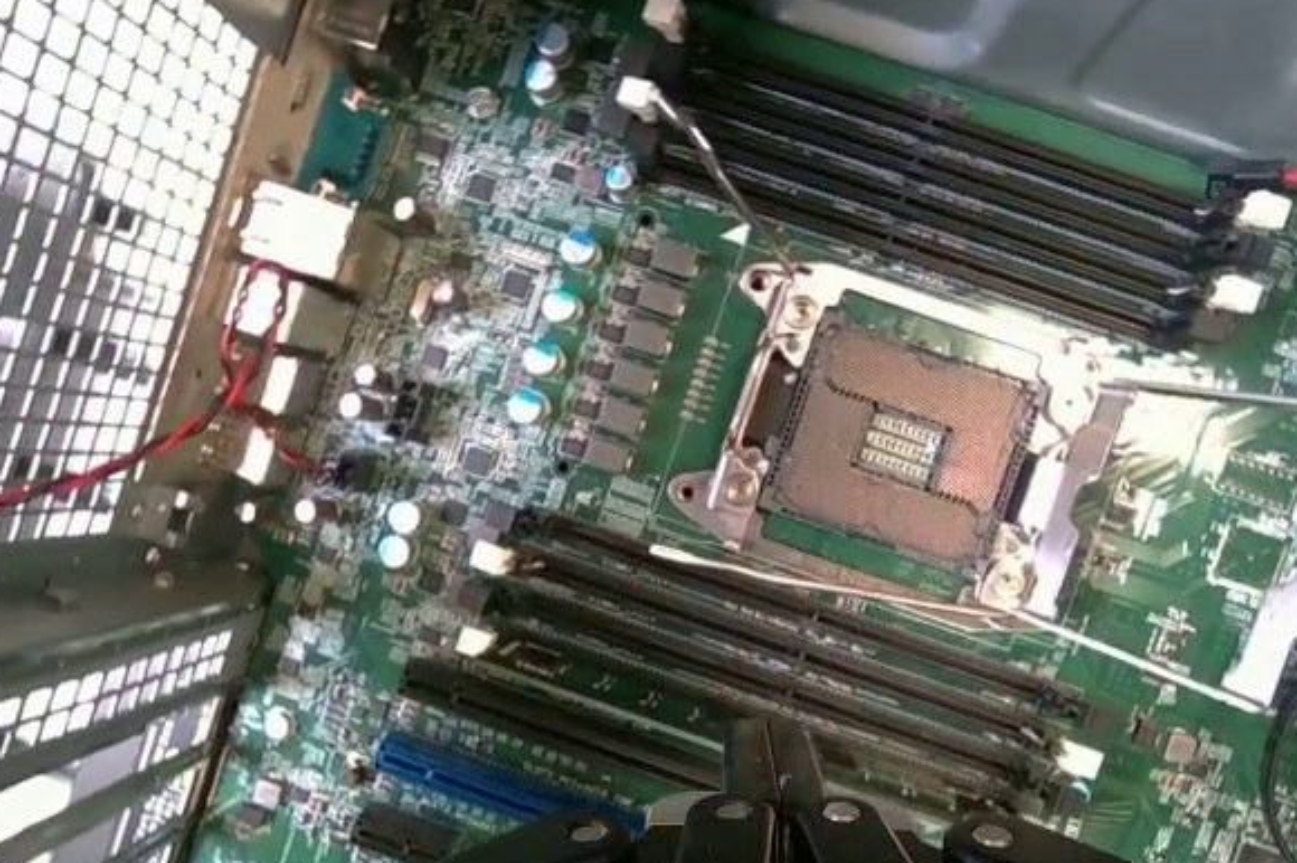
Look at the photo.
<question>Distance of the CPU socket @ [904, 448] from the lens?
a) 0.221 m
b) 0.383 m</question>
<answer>a</answer>
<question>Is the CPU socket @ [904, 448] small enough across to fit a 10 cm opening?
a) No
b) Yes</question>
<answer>b</answer>
